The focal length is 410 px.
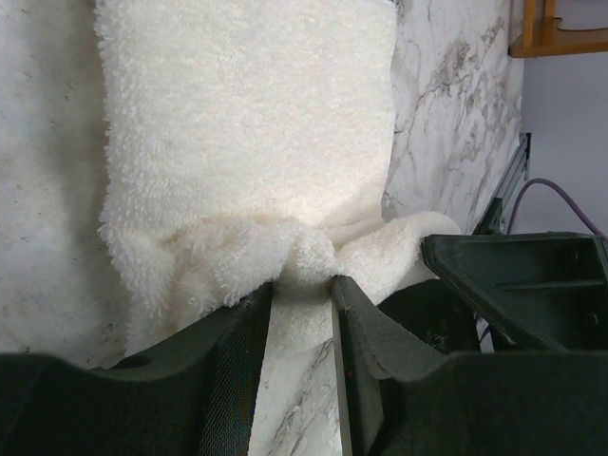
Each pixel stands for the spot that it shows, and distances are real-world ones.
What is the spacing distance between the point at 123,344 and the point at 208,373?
62 mm

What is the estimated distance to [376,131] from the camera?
0.656 ft

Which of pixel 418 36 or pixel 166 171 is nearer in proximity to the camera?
pixel 166 171

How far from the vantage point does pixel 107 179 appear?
111 mm

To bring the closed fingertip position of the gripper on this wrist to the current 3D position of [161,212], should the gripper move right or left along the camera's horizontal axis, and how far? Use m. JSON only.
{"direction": "left", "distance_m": 0.039}

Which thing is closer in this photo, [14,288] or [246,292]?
[14,288]

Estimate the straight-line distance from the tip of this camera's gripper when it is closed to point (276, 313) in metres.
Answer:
0.018

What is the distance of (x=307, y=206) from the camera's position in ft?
0.560

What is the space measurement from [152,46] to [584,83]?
699 millimetres

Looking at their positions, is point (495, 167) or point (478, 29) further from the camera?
point (495, 167)

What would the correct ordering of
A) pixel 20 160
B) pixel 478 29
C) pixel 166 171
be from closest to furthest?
1. pixel 20 160
2. pixel 166 171
3. pixel 478 29

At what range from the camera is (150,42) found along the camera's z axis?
109 millimetres

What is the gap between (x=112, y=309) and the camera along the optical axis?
0.117 meters

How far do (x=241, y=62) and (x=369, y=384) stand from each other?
0.361 feet

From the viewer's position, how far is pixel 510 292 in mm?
177

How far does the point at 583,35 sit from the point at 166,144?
561 mm

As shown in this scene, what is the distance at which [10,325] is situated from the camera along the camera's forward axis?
97 millimetres

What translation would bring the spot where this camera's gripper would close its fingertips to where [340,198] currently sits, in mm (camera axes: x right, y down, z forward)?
(19, -34, 37)

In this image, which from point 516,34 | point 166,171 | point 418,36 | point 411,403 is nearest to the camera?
point 411,403

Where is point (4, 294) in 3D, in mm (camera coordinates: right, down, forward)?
(-68, 15, 95)

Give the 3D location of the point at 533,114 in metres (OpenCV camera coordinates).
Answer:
(0.383, -0.189, 0.670)

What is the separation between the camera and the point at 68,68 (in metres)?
0.099

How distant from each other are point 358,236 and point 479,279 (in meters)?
0.057

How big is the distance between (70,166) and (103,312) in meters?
0.040

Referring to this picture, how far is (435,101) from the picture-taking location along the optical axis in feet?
1.016

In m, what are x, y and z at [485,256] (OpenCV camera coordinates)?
(0.082, 0.013, 0.183)

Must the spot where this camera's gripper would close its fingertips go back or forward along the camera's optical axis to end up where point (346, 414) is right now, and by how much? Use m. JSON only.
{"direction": "back", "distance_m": 0.049}
